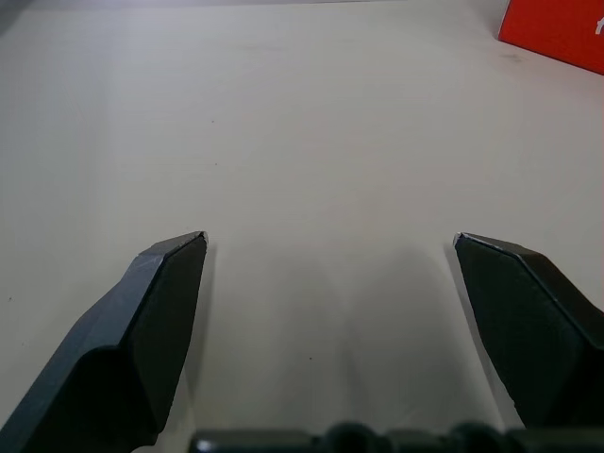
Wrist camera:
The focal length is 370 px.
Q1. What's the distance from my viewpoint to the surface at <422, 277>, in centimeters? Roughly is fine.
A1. 11 centimeters.

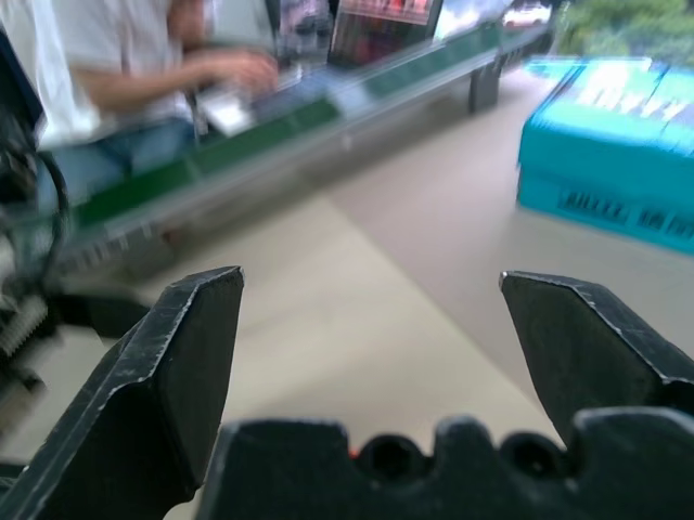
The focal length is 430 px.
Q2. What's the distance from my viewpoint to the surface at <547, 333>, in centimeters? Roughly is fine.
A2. 9 centimeters.

